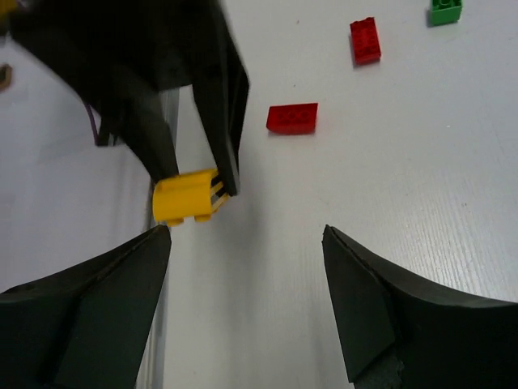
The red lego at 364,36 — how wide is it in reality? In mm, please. 31 mm.
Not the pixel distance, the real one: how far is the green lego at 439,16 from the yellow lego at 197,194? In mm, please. 395 mm.
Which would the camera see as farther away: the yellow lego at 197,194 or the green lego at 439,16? The green lego.
